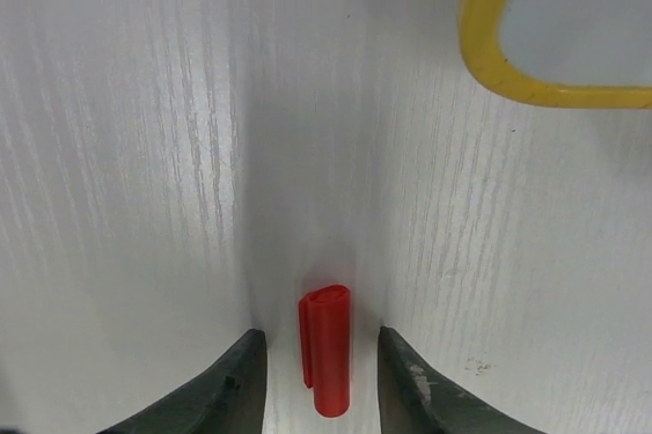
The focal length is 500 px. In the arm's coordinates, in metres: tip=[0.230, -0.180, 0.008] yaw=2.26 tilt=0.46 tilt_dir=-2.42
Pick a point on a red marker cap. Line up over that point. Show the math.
Red marker cap: pixel (323, 306)
Spot straight below the gripper: (319, 340)
Offset right in the picture ≈ 0.001 m
Offset up in the picture ≈ 0.015 m
Picture right, in the arm's axes = (cos(yaw), sin(yaw)) = (cos(2.26), sin(2.26)) = (-0.636, 0.772)
Picture up, in the arm's axes = (-sin(yaw), cos(yaw)) = (-0.772, -0.636)
Move = offset right × picture right + offset up × picture up = 0.001 × (-0.636, 0.772) + 0.015 × (-0.772, -0.636) = (-0.012, -0.009) m
Target = tip + move = (0.230, -0.180) + (-0.012, -0.009) = (0.218, -0.189) m
Length of the move = √((-0.012)² + (-0.009)²) = 0.015 m
Already lined up (within 0.02 m)? 0.015 < 0.02, so yes
